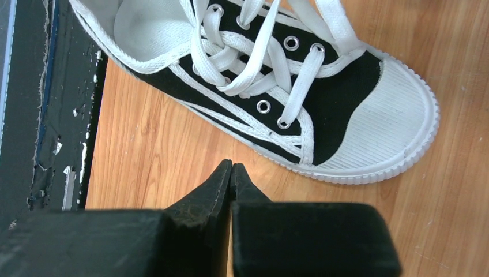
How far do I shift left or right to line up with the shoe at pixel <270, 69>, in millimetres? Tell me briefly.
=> Probably 22 mm right.
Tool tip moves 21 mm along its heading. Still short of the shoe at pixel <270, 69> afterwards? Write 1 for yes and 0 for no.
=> 1
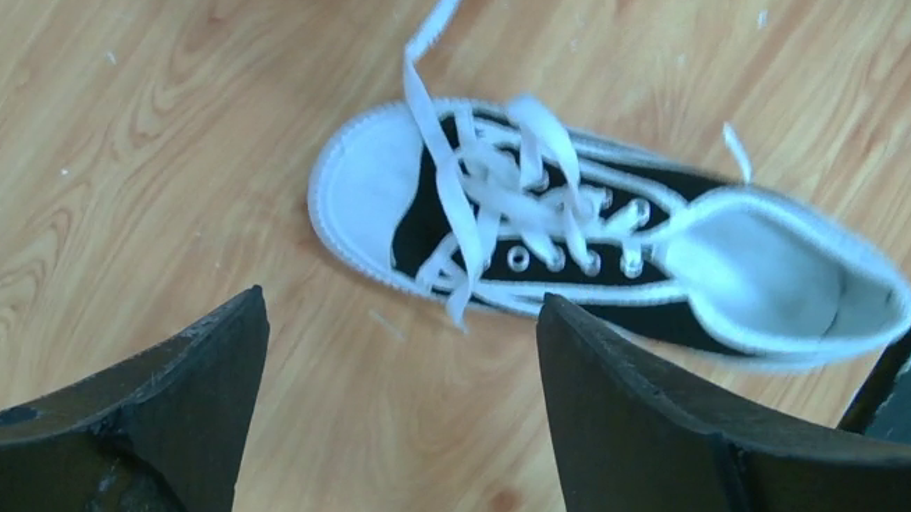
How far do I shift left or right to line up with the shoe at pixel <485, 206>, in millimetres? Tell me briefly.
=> Probably 33 mm right.
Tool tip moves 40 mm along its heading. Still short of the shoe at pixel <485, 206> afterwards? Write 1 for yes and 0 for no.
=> 1
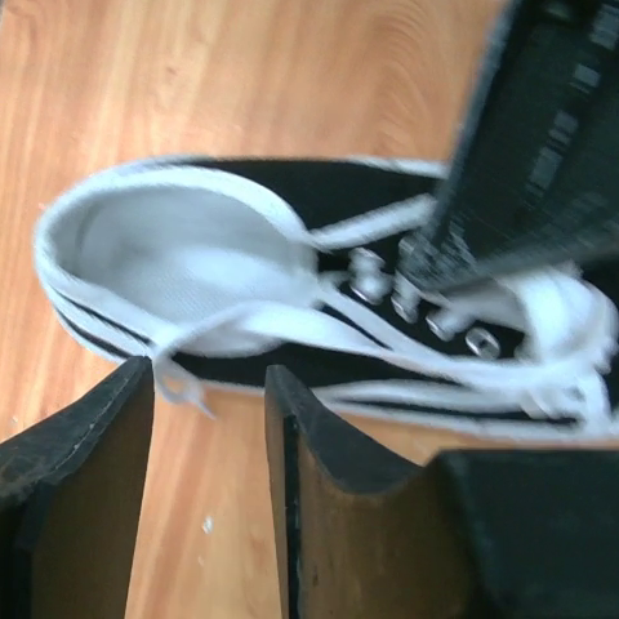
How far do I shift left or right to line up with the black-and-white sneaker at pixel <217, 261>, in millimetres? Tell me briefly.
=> Probably 2 mm right.
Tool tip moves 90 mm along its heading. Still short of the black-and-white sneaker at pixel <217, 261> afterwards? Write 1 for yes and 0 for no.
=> 0
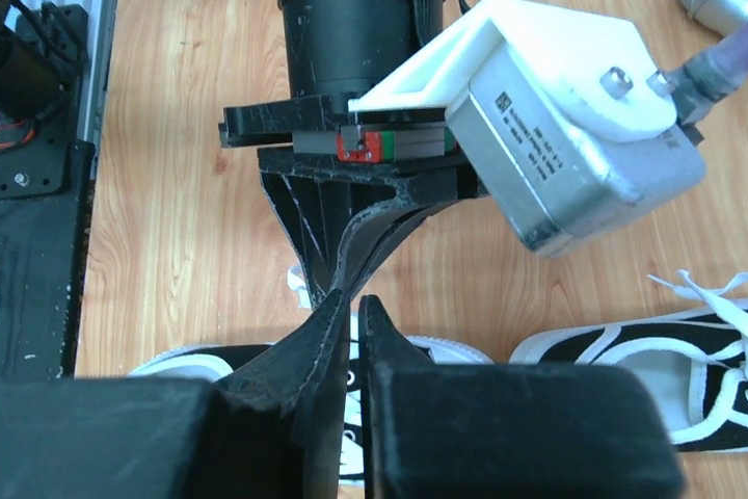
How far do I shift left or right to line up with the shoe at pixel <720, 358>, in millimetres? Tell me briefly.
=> Probably 194 mm right.
